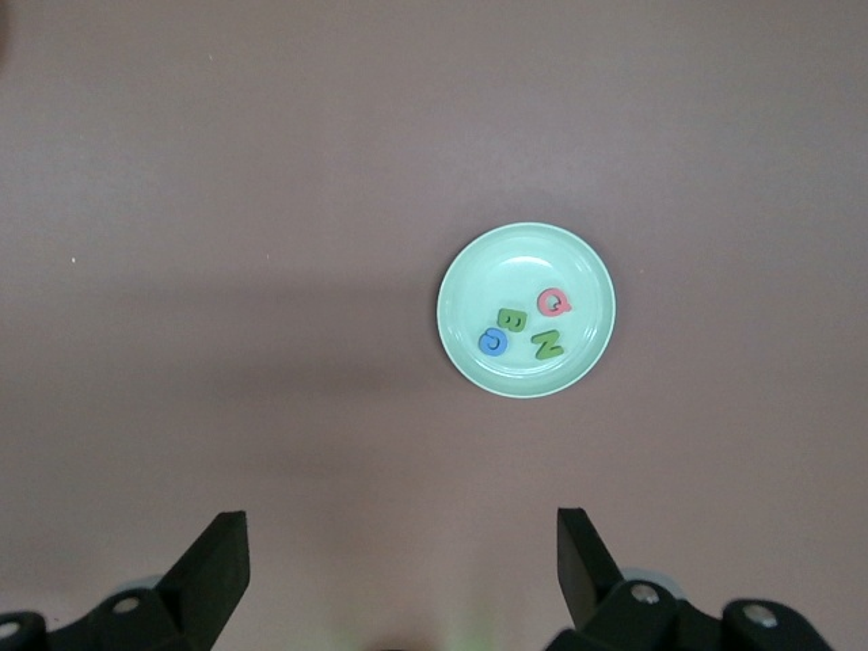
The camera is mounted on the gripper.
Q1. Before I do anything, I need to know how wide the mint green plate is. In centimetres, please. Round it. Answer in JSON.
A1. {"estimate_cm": 20}

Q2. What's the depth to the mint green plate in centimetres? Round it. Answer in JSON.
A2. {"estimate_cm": 59}

